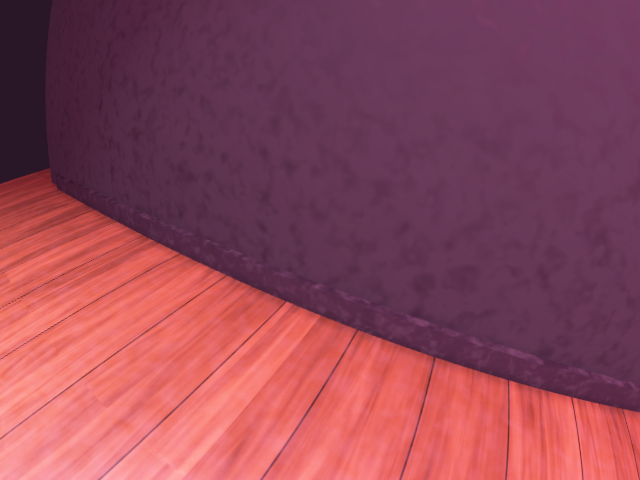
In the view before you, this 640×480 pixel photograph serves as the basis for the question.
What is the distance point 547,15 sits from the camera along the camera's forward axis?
0.43 metres

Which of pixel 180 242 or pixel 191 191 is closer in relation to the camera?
pixel 191 191

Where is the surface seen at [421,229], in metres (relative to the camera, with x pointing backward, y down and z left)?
(-0.745, -0.025, -0.246)

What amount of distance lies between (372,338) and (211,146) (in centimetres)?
75.8

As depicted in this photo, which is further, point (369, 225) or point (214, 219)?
point (214, 219)

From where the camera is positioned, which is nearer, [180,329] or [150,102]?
[180,329]

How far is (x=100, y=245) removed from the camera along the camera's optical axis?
109.1cm

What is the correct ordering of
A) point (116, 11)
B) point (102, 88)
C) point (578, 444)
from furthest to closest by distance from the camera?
point (102, 88), point (116, 11), point (578, 444)

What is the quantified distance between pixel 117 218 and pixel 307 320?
1.04 meters

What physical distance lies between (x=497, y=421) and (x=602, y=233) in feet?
1.71

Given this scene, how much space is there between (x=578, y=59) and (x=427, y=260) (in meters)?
0.61

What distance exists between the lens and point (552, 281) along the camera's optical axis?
2.080 ft

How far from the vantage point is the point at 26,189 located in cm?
151.6

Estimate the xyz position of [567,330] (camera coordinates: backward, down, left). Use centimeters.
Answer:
(-64.7, 24.2, -66.3)

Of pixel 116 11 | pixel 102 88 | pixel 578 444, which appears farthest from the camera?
pixel 102 88

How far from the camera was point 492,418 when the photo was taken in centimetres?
62.4

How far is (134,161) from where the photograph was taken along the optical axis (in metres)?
1.13

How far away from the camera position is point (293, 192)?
0.86 m

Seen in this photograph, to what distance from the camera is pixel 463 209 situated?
68.3 cm

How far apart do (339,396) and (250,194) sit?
0.61 m

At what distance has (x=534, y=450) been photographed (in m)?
0.52

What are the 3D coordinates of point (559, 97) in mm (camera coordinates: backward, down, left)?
(-495, -304, -510)

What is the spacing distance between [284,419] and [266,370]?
5.75 inches
